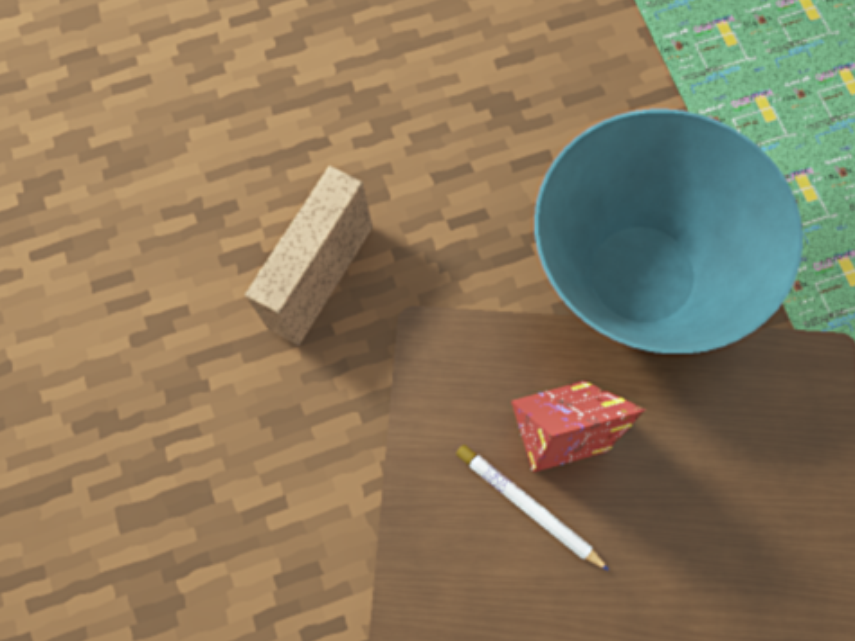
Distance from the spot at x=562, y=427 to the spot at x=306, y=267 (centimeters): 19.2
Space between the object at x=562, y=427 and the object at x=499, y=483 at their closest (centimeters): 1.5
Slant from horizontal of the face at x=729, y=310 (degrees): 59
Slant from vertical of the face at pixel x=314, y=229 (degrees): 90
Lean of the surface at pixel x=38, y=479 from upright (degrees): 90
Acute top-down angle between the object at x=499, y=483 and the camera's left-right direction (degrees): 40
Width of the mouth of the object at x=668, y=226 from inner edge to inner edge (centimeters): 15.9
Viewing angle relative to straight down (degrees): 20
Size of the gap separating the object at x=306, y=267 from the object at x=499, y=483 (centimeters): 13.3
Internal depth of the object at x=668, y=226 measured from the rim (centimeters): 7.3
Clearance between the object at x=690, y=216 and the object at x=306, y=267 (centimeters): 11.3
